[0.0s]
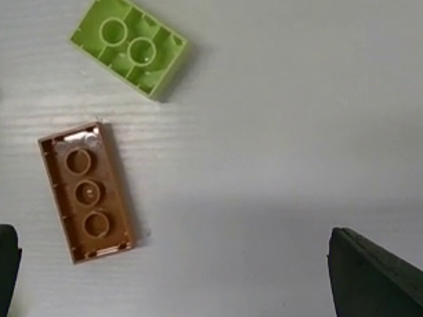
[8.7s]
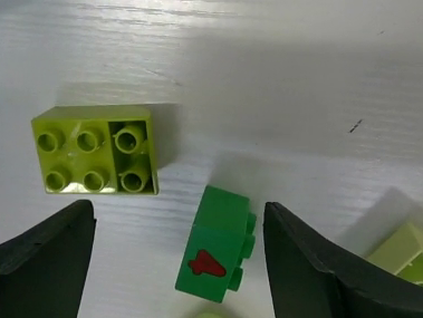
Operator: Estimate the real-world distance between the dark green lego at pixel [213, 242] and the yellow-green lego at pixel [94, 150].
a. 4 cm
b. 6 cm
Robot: b.
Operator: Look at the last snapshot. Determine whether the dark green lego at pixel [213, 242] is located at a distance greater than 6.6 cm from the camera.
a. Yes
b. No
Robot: a.
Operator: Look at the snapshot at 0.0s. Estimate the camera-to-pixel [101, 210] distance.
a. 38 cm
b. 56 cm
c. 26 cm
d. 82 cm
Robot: c.
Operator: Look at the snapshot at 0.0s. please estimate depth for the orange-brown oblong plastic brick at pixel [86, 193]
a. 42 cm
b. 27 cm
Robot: b.
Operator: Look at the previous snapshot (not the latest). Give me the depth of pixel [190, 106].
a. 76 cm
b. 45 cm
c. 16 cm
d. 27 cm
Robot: d.
